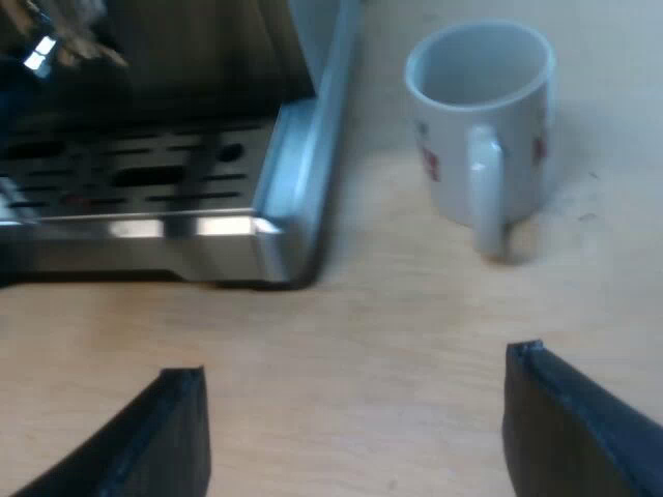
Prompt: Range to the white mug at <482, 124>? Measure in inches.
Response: 13.3 in

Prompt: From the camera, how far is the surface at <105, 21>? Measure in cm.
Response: 36.9 cm

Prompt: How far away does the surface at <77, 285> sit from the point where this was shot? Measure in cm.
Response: 45.9 cm

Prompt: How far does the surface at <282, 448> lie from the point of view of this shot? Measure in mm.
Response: 342 mm

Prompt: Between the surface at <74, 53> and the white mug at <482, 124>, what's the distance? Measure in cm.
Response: 24.0 cm

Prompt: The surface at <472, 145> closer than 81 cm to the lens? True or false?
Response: true

